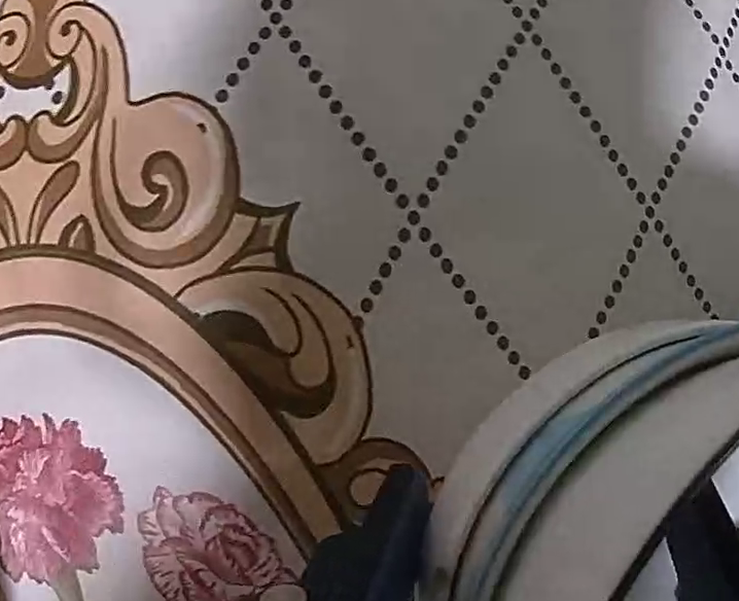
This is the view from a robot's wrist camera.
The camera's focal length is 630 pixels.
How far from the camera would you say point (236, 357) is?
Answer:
15 cm.
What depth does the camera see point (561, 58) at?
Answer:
16 cm.
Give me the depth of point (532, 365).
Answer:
16 cm.
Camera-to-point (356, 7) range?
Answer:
15 cm.
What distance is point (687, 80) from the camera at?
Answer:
17 cm.
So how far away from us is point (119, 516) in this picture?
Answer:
14 cm.
